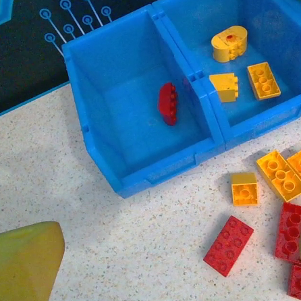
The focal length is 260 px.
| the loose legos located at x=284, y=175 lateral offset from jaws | 13.2 cm to the right |
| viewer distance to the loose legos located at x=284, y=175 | 33.2 cm |
